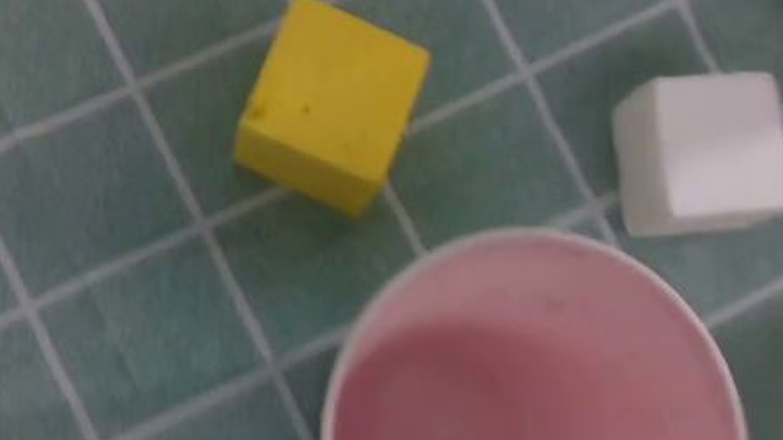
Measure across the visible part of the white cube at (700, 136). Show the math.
Real size ~ 4.0 cm
Endpoints: (694, 76), (710, 229)
Size in pixels = sqrt((710 - 694)**2 + (229 - 76)**2) = 154 px
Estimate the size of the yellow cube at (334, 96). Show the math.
Real size ~ 4.7 cm
Endpoints: (295, 187), (366, 24)
Size in pixels = sqrt((366 - 295)**2 + (187 - 24)**2) = 178 px
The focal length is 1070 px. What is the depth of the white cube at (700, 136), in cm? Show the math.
Distance = focal length * real size / size in pixels = 1070 * 4.0 / 154 = 27.8 cm
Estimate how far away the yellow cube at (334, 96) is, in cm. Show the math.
Distance = focal length * real size / size in pixels = 1070 * 4.7 / 178 = 28.3 cm
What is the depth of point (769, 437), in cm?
29.6
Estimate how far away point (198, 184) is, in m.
0.292
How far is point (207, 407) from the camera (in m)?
0.280
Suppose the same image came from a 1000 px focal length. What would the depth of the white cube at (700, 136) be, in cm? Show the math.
Distance = focal length * real size / size in pixels = 1000 * 4.0 / 154 = 26.0 cm
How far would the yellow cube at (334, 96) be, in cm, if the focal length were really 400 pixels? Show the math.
Distance = focal length * real size / size in pixels = 400 * 4.7 / 178 = 10.6 cm
